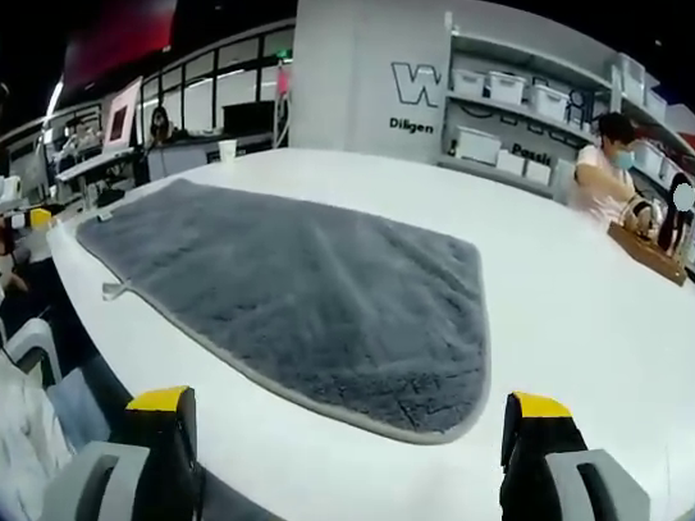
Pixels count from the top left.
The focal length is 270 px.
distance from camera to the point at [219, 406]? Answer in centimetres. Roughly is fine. Close to 15 centimetres.
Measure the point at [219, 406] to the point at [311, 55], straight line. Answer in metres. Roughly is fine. ~3.26 metres
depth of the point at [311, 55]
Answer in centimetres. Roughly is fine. 236 centimetres or so.
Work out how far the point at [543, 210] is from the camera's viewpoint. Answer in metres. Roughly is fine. The camera is 0.72 metres from the point at [543, 210].
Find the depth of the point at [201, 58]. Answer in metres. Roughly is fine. The camera is 3.49 metres from the point at [201, 58].
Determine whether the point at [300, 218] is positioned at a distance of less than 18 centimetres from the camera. no
